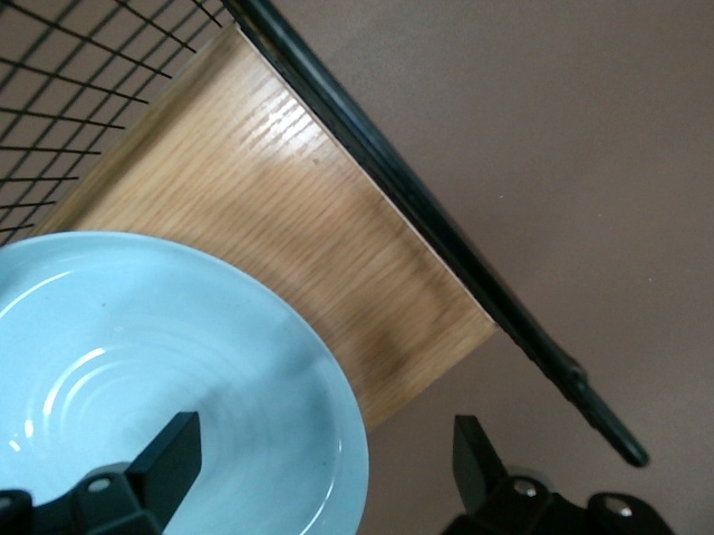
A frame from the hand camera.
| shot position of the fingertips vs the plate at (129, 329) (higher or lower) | lower |
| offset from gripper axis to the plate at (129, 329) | 0.079m to the left and 0.036m up |
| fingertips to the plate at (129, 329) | 0.087m |
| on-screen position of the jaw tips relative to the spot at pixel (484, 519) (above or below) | above |
